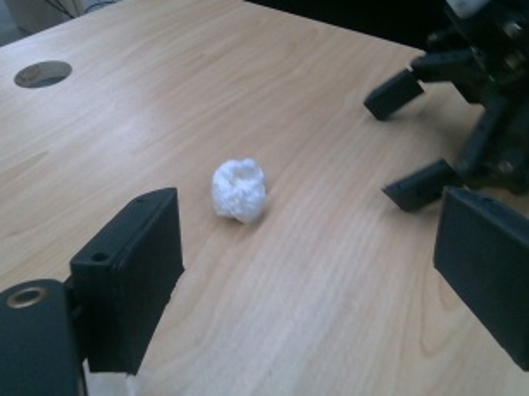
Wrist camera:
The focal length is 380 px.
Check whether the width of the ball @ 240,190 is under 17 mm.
No.
